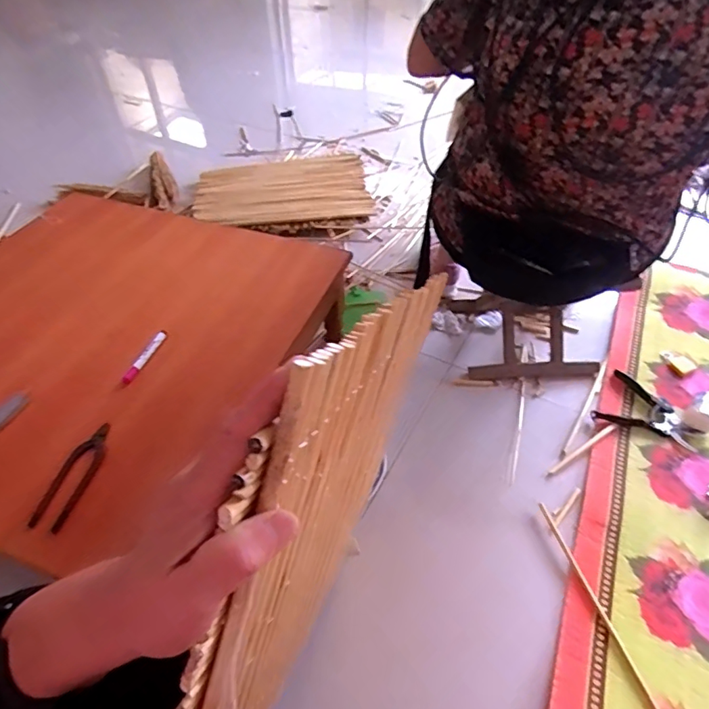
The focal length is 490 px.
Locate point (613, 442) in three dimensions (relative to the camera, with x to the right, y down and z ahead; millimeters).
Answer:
(479, 162, 911)

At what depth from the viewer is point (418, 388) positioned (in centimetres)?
100.5

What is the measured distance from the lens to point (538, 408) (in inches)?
38.35

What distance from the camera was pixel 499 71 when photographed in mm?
627

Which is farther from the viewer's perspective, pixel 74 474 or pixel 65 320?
pixel 65 320

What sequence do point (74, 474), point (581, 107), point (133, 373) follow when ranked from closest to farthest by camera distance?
point (581, 107), point (74, 474), point (133, 373)

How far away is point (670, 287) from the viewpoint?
1.17m

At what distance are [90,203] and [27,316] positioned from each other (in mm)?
410

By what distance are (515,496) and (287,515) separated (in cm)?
72.8

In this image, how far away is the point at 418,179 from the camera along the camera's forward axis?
1573 mm

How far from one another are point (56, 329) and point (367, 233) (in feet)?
2.71

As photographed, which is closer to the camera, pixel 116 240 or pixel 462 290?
pixel 116 240

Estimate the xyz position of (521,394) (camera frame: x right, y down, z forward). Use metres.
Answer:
(0.338, 0.081, 0.998)

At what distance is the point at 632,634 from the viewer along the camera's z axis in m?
0.70

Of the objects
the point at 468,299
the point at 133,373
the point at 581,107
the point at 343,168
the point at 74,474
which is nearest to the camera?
the point at 581,107

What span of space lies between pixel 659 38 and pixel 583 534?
2.268 feet

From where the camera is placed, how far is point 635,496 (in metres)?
0.84

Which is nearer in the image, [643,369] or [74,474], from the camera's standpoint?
[74,474]

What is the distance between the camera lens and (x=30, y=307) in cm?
85.7

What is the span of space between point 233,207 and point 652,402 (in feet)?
3.92

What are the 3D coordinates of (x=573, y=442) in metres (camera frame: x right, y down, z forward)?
(0.406, 0.163, 0.917)

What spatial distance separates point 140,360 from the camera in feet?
2.56

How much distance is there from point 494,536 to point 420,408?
0.875 feet
